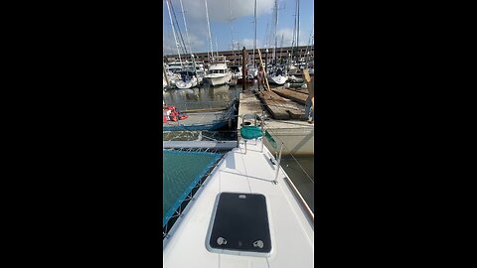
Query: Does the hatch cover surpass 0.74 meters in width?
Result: Nope.
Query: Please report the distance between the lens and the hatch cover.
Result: 1.78 meters.
